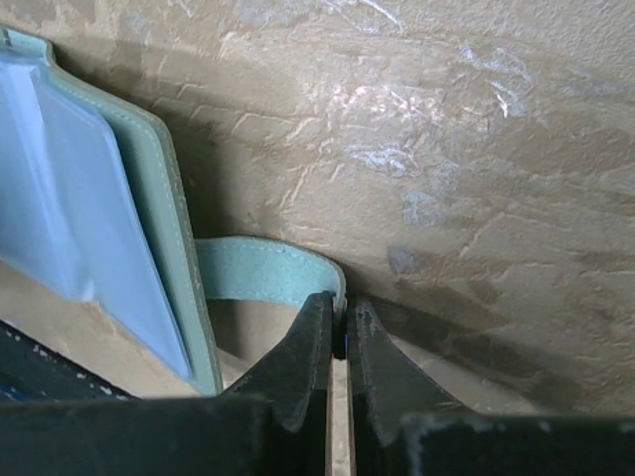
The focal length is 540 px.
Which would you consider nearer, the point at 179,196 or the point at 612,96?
the point at 612,96

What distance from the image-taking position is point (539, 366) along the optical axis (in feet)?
0.41

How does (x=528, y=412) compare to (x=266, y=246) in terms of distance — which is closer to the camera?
(x=528, y=412)

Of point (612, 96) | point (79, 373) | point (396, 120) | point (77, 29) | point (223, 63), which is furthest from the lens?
point (79, 373)

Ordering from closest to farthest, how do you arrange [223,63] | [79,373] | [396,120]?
[396,120], [223,63], [79,373]

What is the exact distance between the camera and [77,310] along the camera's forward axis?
0.26 meters

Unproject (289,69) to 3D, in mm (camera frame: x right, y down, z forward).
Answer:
(-6, -40, 128)

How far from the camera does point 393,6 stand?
0.11m

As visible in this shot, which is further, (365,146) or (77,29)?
(77,29)

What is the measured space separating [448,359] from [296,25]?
9.1 centimetres

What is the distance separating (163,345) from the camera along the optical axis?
179 millimetres

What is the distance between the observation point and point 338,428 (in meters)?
0.18

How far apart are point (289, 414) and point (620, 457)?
47mm

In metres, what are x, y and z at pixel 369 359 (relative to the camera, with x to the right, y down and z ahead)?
(0.009, 0.022, 0.097)

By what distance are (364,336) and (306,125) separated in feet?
0.18

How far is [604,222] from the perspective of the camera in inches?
4.01

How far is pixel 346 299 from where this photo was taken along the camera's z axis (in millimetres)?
151

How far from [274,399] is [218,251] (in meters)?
0.09

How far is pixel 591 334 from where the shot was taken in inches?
4.49

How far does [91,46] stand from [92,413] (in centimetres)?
15.7

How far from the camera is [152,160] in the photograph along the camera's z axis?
0.14 m

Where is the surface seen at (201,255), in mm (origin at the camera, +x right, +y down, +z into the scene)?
(-35, 5, 169)

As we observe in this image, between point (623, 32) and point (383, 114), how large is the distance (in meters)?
0.05
